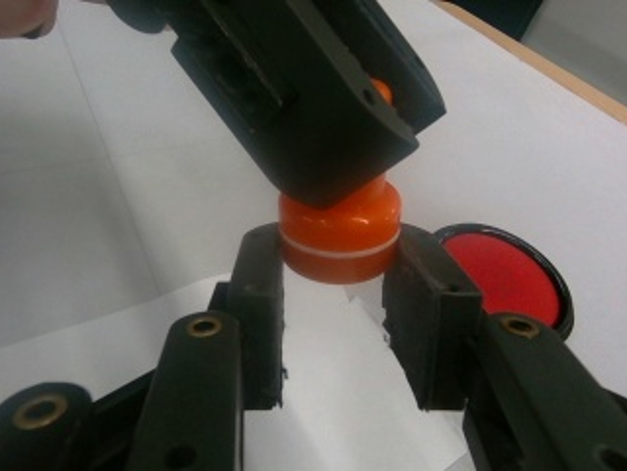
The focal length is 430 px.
**Work out how far point (318, 254) is from the camera's viewpoint. [cm] Reply in plain English.**
It's roughly 7.5 cm from the lens.

**Need the closer of point (212, 114) and point (341, 218) to the camera. Reply in plain English.**
Point (341, 218), by the look of it.

**From this vantage point, how far off is point (330, 334)? [cm] Reply in plain English.**
The depth is 16.9 cm.

**Distance of point (202, 77) from the lens? [cm] Reply in plain English.**
The camera is 7.1 cm from point (202, 77).

**How much greater is the camera distance to point (147, 71) than to point (6, 152)? [cm] Reply in plain English.**
7.1 cm.

